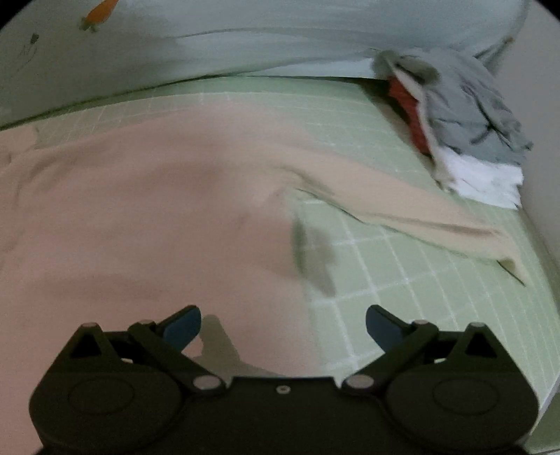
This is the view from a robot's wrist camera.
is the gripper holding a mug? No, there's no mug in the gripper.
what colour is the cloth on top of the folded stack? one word Grey
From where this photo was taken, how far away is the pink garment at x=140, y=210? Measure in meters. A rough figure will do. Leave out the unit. 0.18
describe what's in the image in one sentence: A pinkish-beige garment is spread out on a pale green gridded surface, with a stack of folded cloth at the upper right and a black two-finger gripper at the bottom edge.
